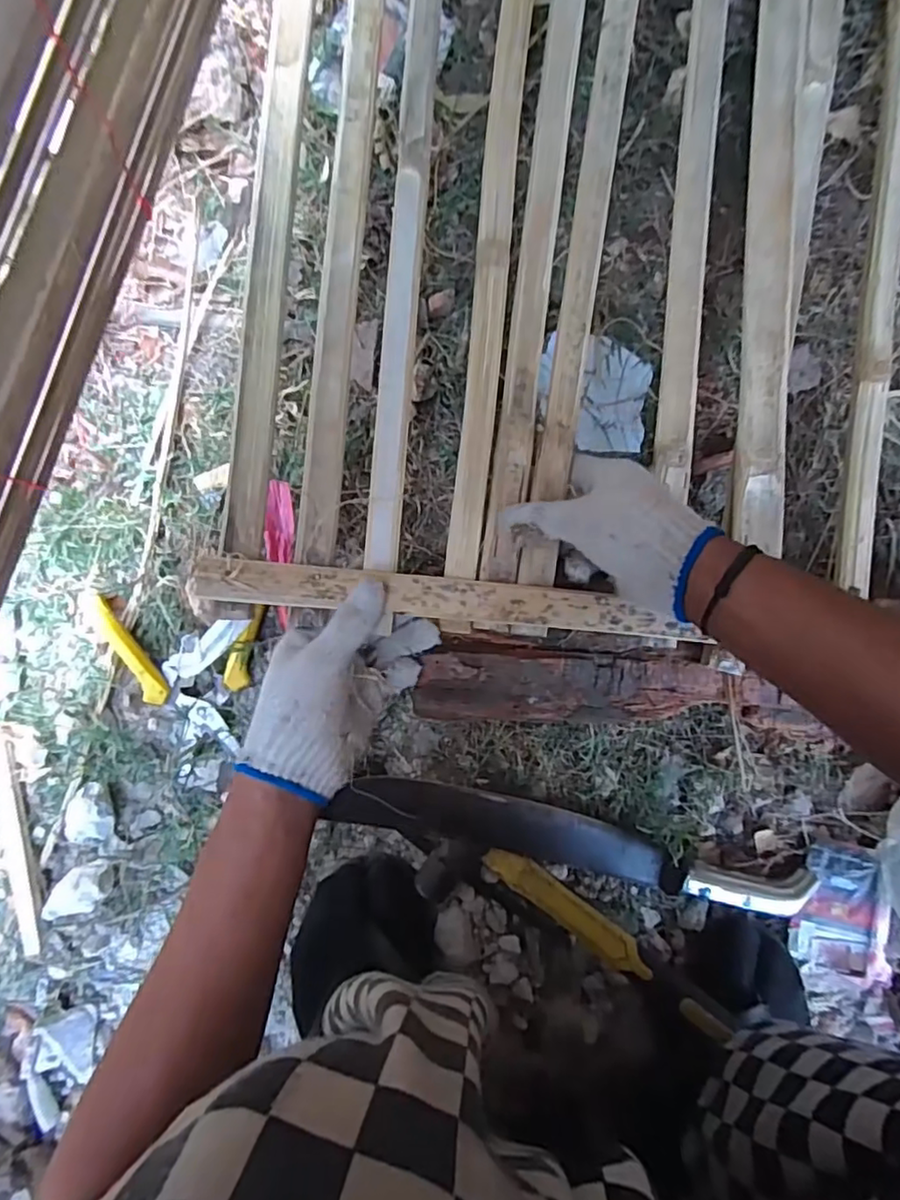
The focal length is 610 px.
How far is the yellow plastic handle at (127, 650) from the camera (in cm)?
46.9
